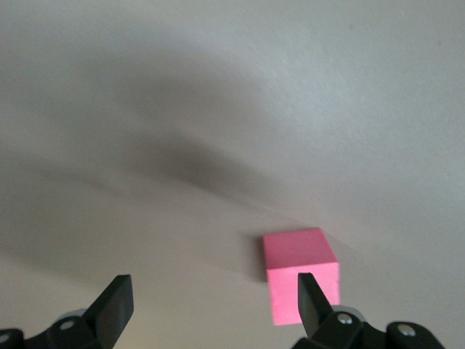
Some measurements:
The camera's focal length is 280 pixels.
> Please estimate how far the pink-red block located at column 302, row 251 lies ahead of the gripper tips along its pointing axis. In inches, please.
approximately 3.4 inches
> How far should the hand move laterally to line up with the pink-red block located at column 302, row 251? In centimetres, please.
7.3 centimetres to the right
